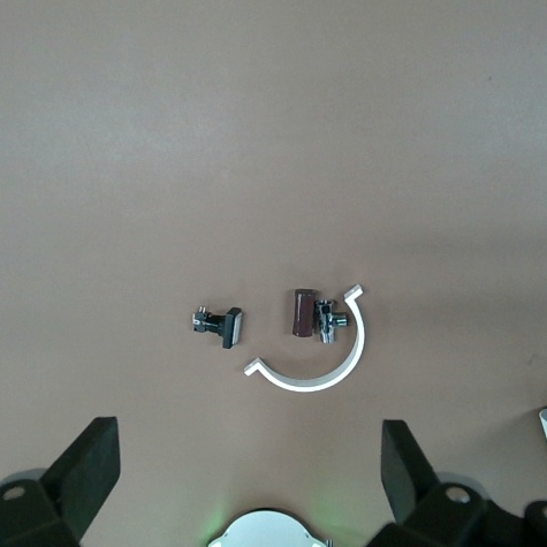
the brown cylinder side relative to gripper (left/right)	right
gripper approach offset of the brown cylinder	0.431 m
